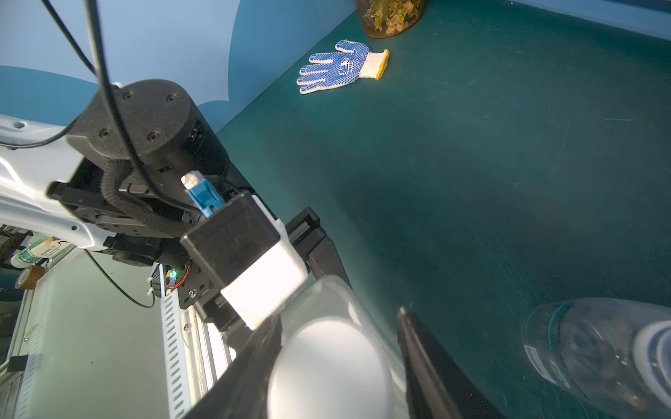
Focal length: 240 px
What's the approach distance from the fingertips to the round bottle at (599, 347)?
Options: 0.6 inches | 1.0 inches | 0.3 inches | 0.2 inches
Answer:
1.0 inches
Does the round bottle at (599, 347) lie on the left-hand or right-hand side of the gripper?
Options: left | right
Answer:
right
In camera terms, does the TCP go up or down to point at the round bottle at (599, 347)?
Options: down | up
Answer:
down
